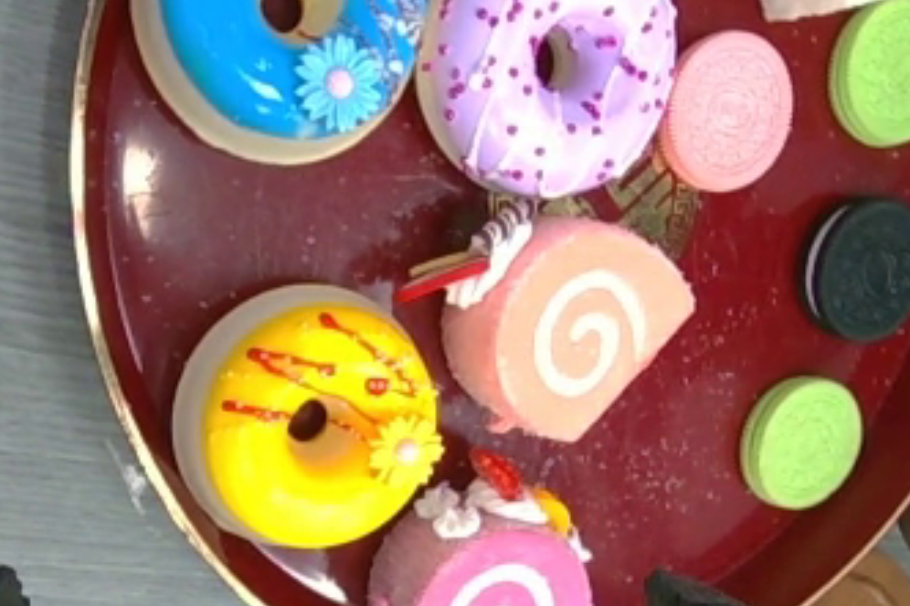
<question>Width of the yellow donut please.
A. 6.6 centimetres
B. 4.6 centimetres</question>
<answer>A. 6.6 centimetres</answer>
